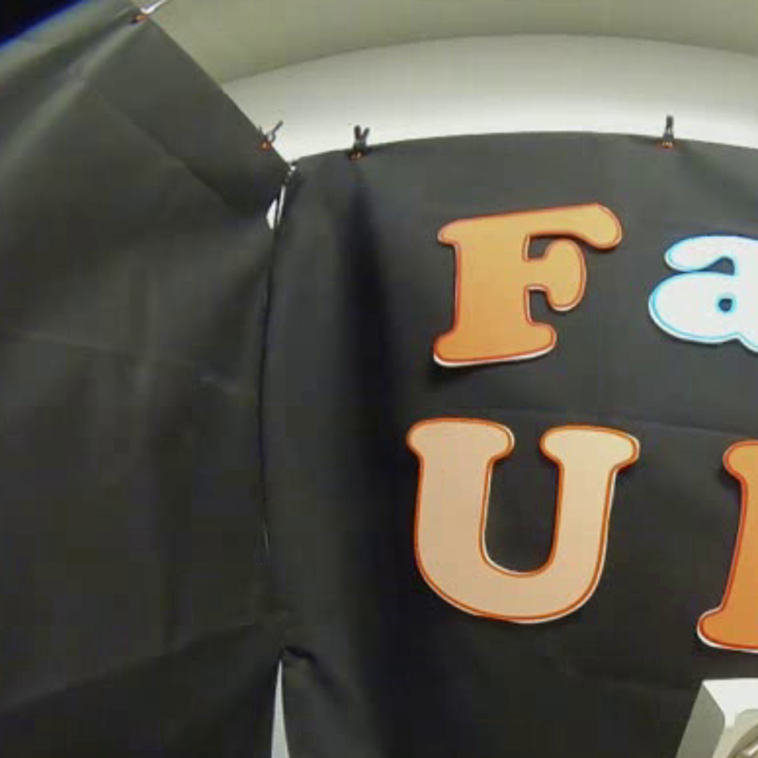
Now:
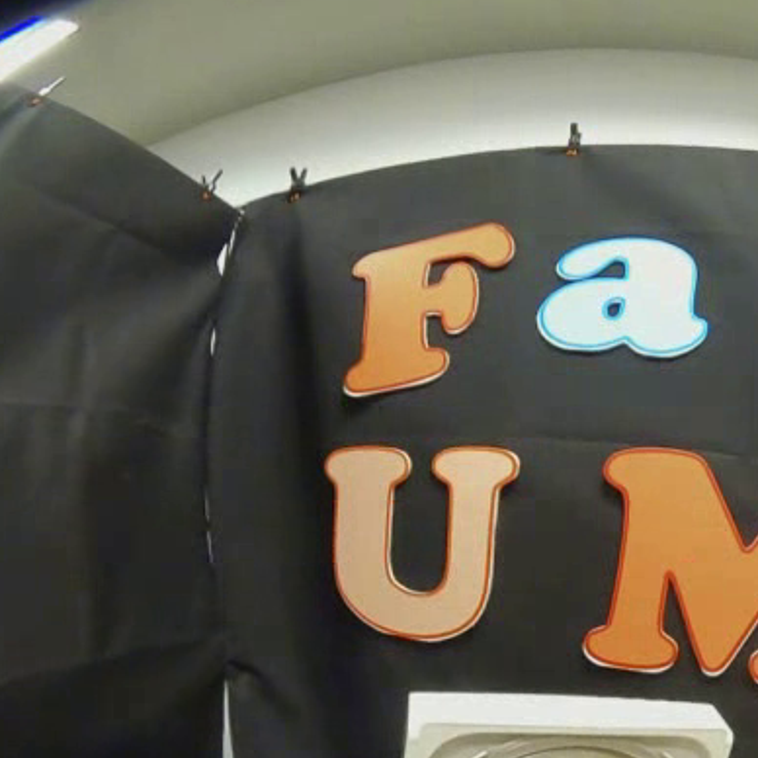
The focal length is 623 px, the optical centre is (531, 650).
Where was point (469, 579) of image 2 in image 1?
[580, 560]
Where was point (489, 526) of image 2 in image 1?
[604, 508]
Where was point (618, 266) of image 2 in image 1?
[726, 263]
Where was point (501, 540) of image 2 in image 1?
[613, 522]
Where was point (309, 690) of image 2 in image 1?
[360, 675]
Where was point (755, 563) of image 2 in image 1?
out of view
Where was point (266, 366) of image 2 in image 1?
[326, 328]
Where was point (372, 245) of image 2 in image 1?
[458, 212]
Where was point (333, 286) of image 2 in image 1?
[411, 250]
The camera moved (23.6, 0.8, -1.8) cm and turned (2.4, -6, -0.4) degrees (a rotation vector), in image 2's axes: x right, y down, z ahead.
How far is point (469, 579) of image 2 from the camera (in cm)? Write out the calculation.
Match in image 1: (580, 560)
Lens distortion: too large to triangulate
Estimated depth ≈ 84.5 cm
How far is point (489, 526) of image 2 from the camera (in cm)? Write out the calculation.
Match in image 1: (604, 508)
Lens distortion: too large to triangulate
Estimated depth ≈ 82.0 cm
